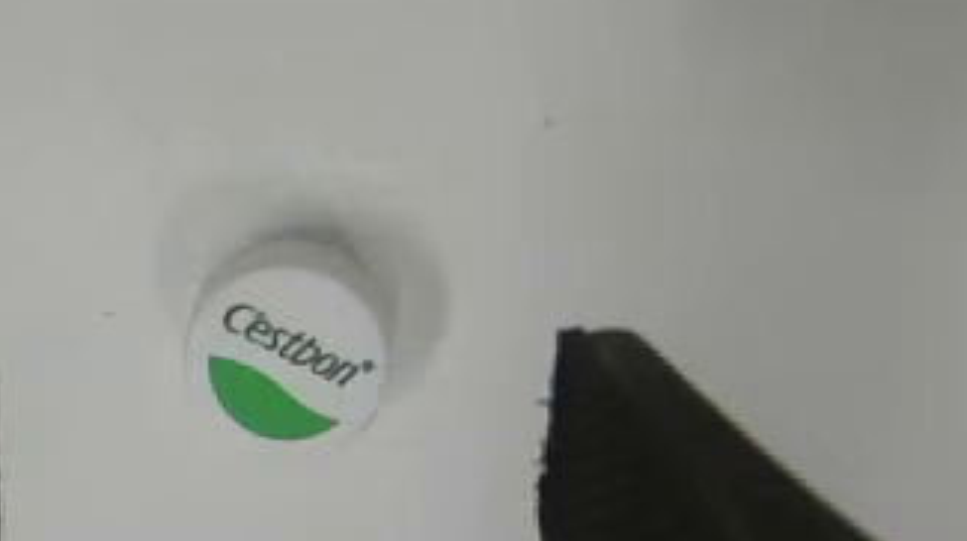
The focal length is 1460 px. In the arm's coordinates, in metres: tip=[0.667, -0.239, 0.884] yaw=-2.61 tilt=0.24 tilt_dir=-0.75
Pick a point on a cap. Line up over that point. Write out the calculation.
Cap: at (290, 349)
Where the gripper would land: (298, 266)
Offset right in the picture ≈ -0.001 m
Offset up in the picture ≈ -0.010 m
Picture right, in the arm's axes = (cos(yaw), sin(yaw)) = (cos(-2.61), sin(-2.61)) = (-0.862, -0.507)
Picture up, in the arm's axes = (-sin(yaw), cos(yaw)) = (0.507, -0.862)
Move = offset right · picture right + offset up · picture up = -0.001 · (-0.862, -0.507) + (-0.010) · (0.507, -0.862) = (-0.004, 0.009) m
Goal = tip + move = (0.667, -0.239) + (-0.004, 0.009) = (0.663, -0.230) m
Length of the move = √((-0.004)² + 0.009²) = 0.010 m
Lined up to begin with (within 0.02 m)? 0.010 < 0.02, so yes
